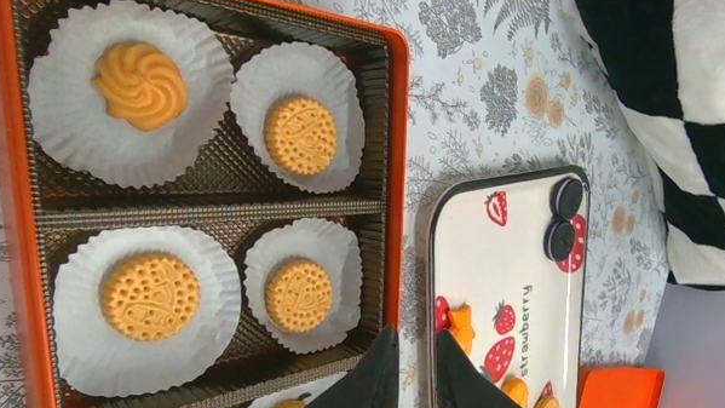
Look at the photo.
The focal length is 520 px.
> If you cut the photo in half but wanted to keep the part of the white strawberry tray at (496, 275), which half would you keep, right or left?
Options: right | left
right
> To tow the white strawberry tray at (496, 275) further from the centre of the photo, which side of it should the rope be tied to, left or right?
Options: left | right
right
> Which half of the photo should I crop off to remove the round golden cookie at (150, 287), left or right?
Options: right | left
left
